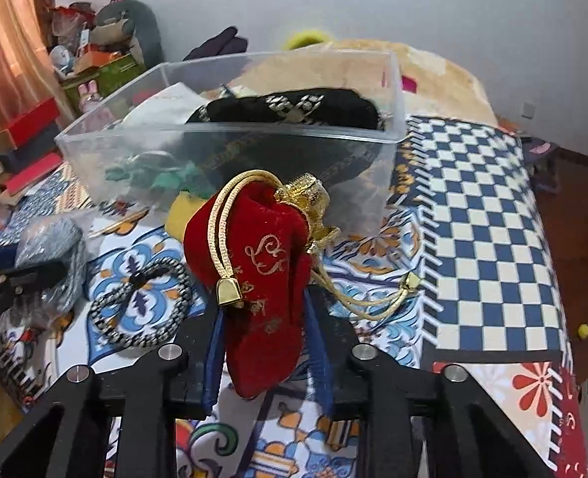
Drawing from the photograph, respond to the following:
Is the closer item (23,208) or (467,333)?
(467,333)

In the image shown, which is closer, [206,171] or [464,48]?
[206,171]

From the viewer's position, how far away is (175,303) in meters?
0.164

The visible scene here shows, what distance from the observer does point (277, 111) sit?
13.3cm

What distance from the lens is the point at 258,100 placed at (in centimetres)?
13.8

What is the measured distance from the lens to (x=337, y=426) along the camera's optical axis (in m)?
0.115

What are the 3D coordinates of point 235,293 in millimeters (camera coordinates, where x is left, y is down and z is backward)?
(19, 18, -98)

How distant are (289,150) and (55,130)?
1.247 meters

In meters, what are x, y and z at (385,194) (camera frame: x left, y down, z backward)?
(-0.048, -0.023, -0.155)

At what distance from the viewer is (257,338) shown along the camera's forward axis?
106 millimetres

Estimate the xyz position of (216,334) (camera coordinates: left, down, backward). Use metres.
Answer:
(0.023, 0.029, -0.087)

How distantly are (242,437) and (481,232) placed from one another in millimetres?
184

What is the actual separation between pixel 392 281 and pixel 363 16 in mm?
1527

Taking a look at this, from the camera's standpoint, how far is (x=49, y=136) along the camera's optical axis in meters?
0.860

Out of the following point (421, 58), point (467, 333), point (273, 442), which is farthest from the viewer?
point (421, 58)

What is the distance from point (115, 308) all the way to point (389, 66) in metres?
0.266

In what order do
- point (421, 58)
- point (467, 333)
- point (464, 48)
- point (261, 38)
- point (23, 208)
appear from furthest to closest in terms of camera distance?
1. point (261, 38)
2. point (464, 48)
3. point (421, 58)
4. point (23, 208)
5. point (467, 333)

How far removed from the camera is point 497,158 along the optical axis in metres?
0.226

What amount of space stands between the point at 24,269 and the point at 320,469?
194 mm

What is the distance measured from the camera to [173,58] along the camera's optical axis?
4.972 feet

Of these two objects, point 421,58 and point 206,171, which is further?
point 421,58

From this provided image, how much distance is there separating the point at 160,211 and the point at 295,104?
146mm

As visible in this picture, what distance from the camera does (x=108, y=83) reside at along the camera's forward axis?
3.968ft
